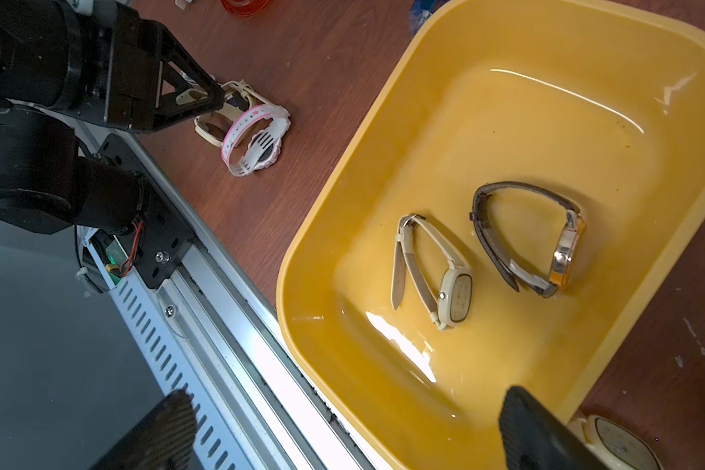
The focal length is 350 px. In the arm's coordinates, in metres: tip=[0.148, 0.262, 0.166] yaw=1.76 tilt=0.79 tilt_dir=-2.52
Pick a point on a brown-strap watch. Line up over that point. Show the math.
Brown-strap watch: at (559, 248)
Spot straight below the gripper: (440, 347)
Gap right in the image ≈ 0.069 m
Gap up in the image ≈ 0.053 m
Image right, in the arm's axes = (cos(yaw), sin(yaw)) = (cos(1.76), sin(1.76)) = (-0.188, 0.982)
Image up, in the arm's axes = (-sin(yaw), cos(yaw)) = (-0.982, -0.188)
Move = gap right × image right + gap up × image up = 0.069 × (-0.188, 0.982) + 0.053 × (-0.982, -0.188) = (-0.065, 0.058) m
New position = tip + move = (0.148, 0.262) + (-0.065, 0.058) = (0.083, 0.320) m
Distance to move = √((-0.065)² + 0.058²) = 0.087 m
Lined up before moving (within 0.02 m)? 0.087 ≥ 0.02, so no
